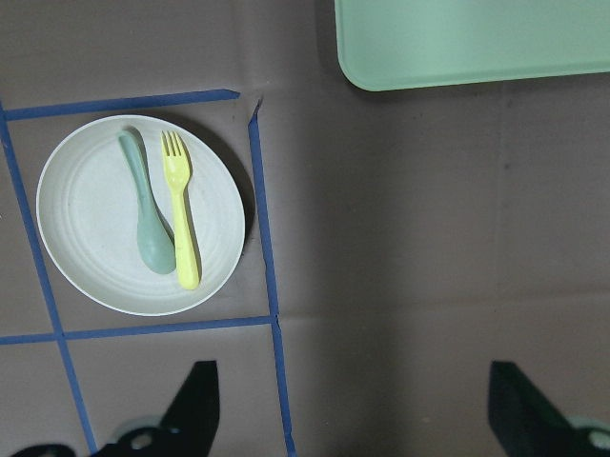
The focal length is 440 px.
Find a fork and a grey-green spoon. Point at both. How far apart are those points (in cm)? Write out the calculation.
Fork: pixel (176, 168), depth ~ 42.2 cm
Grey-green spoon: pixel (155, 247), depth ~ 45.5 cm
Gap in the image plane ~ 8.2 cm
Depth gap = 45.5 - 42.2 = 3.3 cm
Straight-line distance = sqrt(gap in the image plane**2 + depth gap**2) = sqrt(8.2**2 + 3.3**2) = 8.8 cm
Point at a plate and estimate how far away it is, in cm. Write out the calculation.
Position in the image: (86, 195)
Edges: (64, 139), (215, 290)
Apparent span = sqrt((215 - 64)**2 + (290 - 139)**2) = 214 px
Physical span ~ 20.2 cm
Depth = focal length * physical span / apparent span = 440 * 20.2 / 214 = 41.5 cm
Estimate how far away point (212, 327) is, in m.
0.491
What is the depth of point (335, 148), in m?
0.433
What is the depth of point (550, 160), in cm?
43.4
